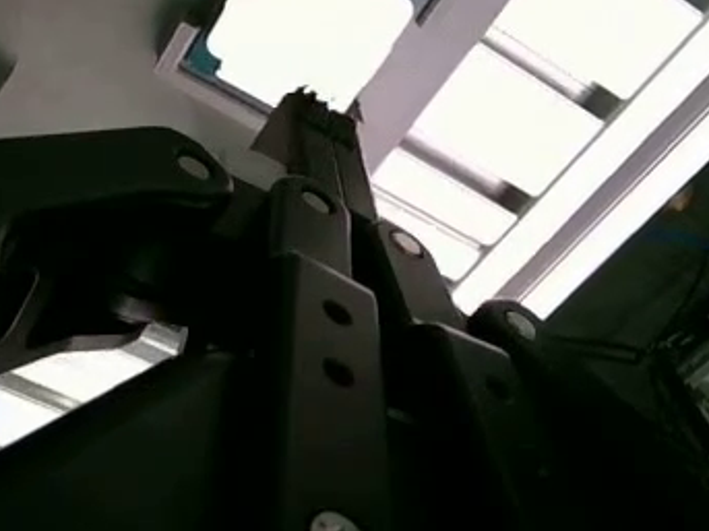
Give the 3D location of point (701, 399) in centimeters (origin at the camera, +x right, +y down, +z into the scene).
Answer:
(51.0, 19.7, 131.4)

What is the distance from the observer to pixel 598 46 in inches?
9.57

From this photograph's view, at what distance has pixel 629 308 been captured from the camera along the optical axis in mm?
1389

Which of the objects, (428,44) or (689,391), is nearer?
(428,44)

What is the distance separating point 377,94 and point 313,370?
0.163 meters

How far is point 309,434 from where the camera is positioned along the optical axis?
7.7cm

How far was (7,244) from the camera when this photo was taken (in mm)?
87

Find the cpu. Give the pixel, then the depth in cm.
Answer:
(311, 23), 20.7 cm

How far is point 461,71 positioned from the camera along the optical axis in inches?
9.49

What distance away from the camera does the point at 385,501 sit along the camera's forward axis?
0.247ft

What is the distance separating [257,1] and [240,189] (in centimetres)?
9.1

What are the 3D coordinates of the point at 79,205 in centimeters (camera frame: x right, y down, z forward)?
(-3.4, -0.7, 9.7)

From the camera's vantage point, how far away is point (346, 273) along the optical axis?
0.117m

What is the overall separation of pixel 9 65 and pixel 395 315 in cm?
15.5

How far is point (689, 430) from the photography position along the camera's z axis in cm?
123.1

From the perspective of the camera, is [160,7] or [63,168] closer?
[63,168]

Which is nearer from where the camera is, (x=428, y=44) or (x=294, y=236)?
(x=294, y=236)

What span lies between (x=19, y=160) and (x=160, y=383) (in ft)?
0.116
